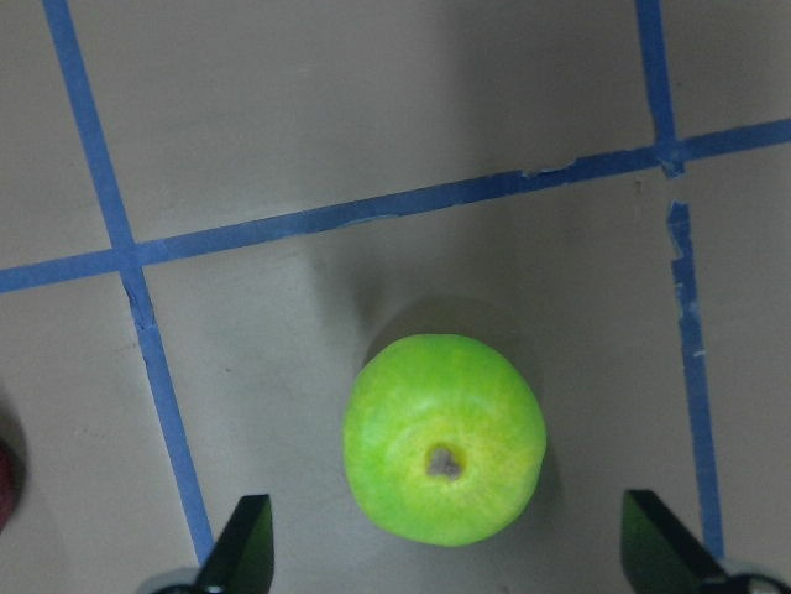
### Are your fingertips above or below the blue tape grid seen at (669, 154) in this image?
The fingertips appear below the blue tape grid seen at (669, 154) in the image.

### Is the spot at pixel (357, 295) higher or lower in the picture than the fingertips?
The spot at pixel (357, 295) is higher in the picture.

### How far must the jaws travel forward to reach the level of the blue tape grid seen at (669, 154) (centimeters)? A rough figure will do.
10 cm in the pointing direction.

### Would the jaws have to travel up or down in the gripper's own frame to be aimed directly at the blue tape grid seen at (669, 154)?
It's up in the gripper's frame.

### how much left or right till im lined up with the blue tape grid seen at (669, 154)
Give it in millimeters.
From here, 102 mm to the right.

